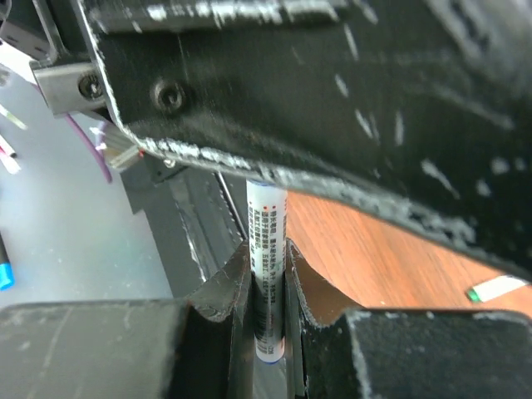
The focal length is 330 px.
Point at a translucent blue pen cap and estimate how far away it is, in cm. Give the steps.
Position in the image: (6, 272)
Edges: (7, 263), (7, 288)
Apparent span = 288 - 263 = 25 px
Real span ~ 3.8 cm
Distance from the camera = focal length * real span / apparent span = 330 * 3.8 / 25 = 50.2 cm
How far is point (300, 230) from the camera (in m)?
0.356
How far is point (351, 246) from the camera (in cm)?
33.5
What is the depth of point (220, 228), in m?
0.388
